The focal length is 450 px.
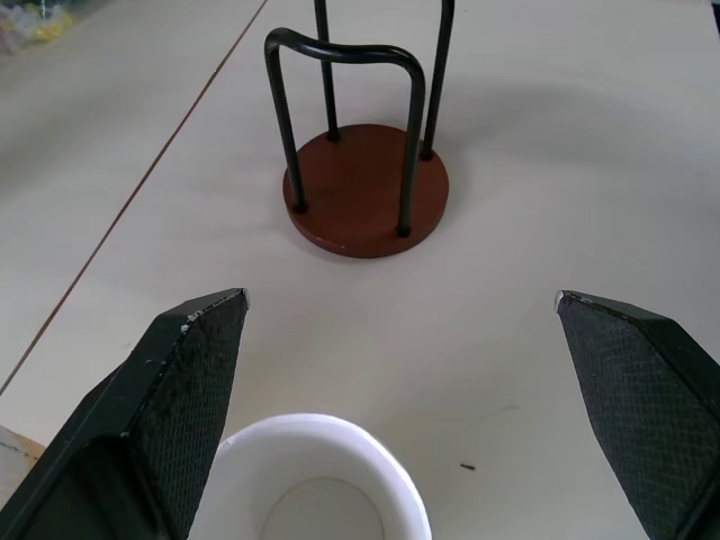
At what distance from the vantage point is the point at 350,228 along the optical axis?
9.89 inches

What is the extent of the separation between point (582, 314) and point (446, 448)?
13.2cm

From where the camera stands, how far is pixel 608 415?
0.271 feet

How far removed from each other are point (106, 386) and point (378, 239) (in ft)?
0.636

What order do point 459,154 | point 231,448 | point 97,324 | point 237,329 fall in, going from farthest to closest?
1. point 459,154
2. point 97,324
3. point 231,448
4. point 237,329

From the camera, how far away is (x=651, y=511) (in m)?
0.070

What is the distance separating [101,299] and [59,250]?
4.8cm

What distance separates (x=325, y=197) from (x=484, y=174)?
101 millimetres

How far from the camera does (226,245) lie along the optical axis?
25.9 cm

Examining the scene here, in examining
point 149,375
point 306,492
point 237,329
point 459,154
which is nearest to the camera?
point 149,375

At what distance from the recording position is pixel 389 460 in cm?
12.9

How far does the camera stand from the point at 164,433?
63 mm

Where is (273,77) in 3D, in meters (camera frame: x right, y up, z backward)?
(-0.035, 0.079, -0.179)

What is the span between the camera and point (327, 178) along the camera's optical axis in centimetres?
27.0

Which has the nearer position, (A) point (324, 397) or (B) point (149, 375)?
(B) point (149, 375)

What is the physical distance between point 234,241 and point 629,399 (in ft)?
0.732

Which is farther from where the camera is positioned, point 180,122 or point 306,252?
point 180,122

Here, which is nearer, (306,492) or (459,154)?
(306,492)

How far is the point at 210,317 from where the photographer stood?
0.264 feet

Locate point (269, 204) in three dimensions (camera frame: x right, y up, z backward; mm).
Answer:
(-55, 41, -273)

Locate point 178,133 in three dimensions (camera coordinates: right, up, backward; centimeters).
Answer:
(-12.5, 9.6, -30.5)

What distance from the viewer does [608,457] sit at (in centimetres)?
8.3

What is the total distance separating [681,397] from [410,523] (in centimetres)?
9.3
